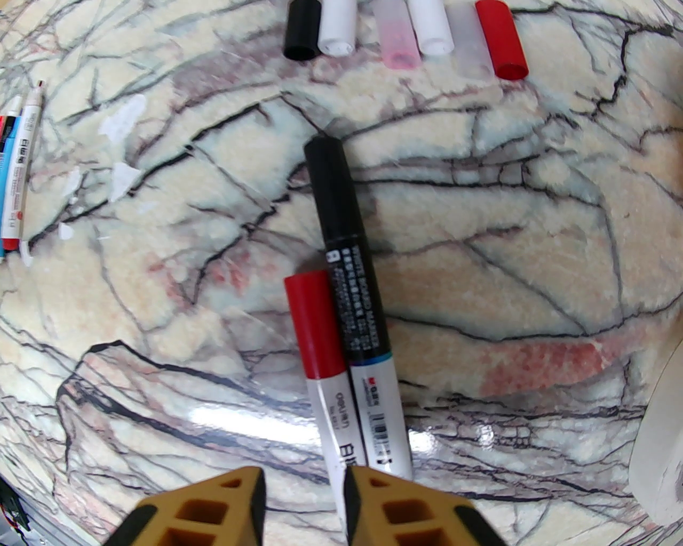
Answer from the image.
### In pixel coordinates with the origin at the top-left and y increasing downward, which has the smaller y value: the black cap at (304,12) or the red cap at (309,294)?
the black cap

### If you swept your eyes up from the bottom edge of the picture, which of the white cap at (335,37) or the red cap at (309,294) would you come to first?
the red cap

